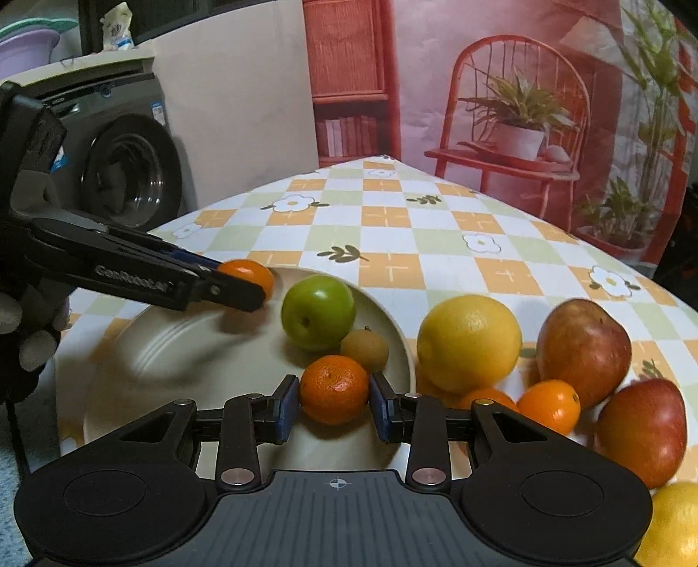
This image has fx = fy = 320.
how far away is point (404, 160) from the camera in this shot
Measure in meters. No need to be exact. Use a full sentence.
The camera sees point (404, 160) at a depth of 0.75 meters.
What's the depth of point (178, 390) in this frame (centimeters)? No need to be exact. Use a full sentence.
From the viewpoint of this photo, point (178, 390) is 19 centimeters away.
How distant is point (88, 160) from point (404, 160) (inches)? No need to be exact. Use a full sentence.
Point (404, 160) and point (88, 160) sit about 35 inches from each other.
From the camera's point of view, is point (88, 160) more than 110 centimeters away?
No
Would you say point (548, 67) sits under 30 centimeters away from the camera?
No
